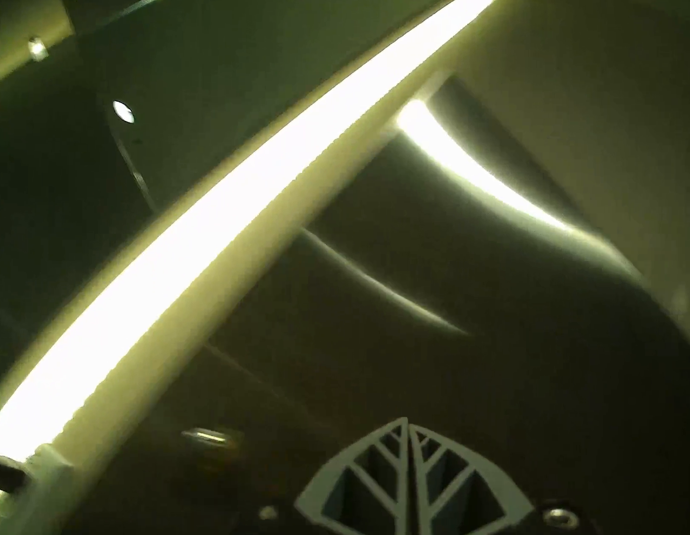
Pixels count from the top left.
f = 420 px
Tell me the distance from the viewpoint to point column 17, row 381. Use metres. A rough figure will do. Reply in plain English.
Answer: Point column 17, row 381 sits about 0.32 metres away.
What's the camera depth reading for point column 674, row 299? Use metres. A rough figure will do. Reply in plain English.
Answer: Maybe 0.37 metres.
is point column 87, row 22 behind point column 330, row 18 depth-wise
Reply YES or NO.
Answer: YES
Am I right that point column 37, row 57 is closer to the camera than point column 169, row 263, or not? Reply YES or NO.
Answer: NO
